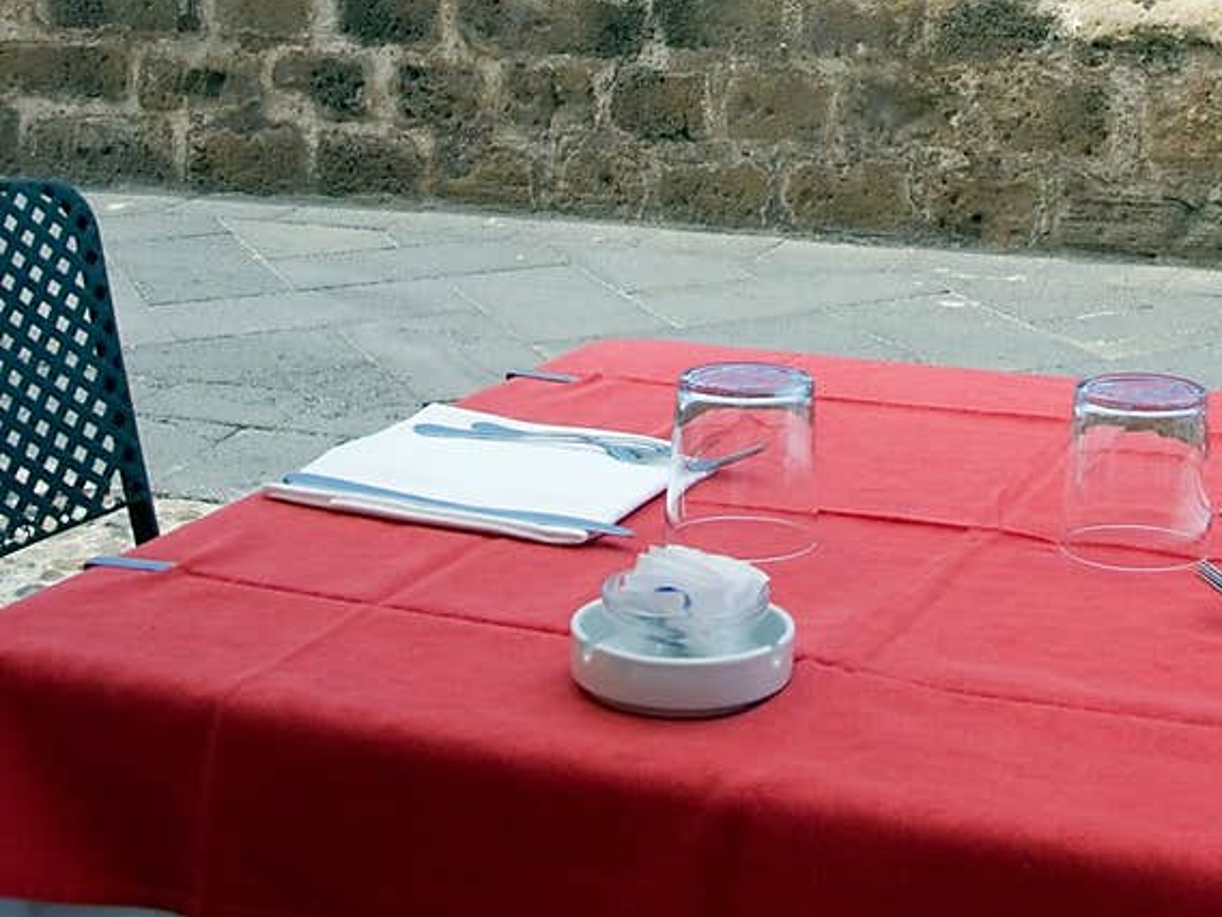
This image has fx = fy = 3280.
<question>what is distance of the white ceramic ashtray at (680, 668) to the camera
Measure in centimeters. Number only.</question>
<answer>144.5</answer>
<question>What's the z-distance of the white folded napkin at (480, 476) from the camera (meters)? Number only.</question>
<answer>1.751</answer>
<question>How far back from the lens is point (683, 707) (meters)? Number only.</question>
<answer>1.442</answer>
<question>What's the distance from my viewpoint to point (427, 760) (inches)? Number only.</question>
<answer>56.2</answer>
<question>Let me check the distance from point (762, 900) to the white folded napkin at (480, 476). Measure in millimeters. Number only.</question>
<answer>439</answer>
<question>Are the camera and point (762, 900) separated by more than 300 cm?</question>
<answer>No</answer>
